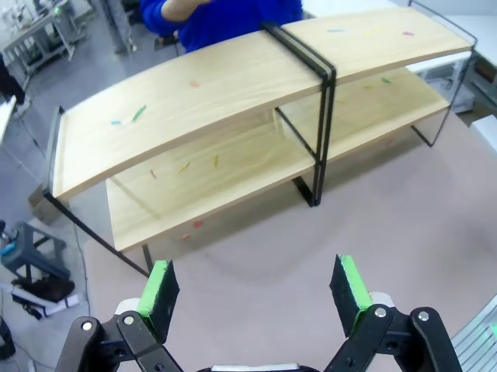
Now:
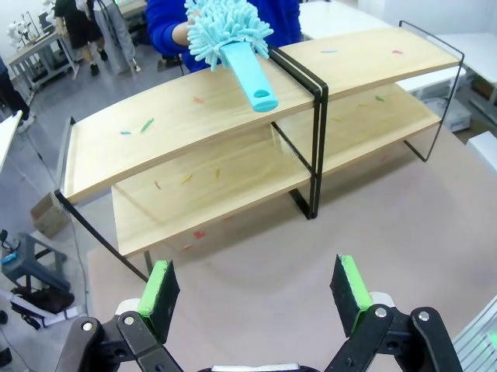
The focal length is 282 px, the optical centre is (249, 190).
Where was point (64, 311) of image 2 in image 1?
[64, 300]
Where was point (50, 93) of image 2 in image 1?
[46, 76]
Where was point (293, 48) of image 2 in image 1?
[297, 26]
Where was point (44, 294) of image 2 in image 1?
[44, 283]
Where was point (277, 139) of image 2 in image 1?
[279, 122]
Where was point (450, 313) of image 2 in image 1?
[455, 306]
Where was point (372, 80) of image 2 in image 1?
[383, 64]
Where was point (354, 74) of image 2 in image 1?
[363, 56]
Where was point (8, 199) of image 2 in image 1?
[6, 187]
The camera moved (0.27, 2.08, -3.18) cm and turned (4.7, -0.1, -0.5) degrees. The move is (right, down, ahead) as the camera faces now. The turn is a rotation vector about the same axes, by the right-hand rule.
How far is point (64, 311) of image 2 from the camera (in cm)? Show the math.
Same point in image 1: (64, 300)
Lens distortion: too large to triangulate
Estimated depth ≈ 140.1 cm
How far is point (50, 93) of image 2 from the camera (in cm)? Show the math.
Same point in image 1: (46, 76)
Lens distortion: too large to triangulate
Estimated depth ≈ 323.4 cm
